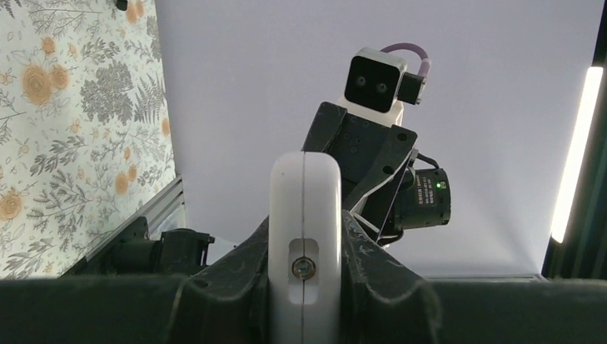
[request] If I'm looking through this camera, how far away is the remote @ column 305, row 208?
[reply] 8.0cm
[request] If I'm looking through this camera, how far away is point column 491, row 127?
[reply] 82.2cm
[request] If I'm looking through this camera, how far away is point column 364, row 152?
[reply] 26.9cm
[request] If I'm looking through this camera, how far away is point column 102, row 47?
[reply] 56.0cm
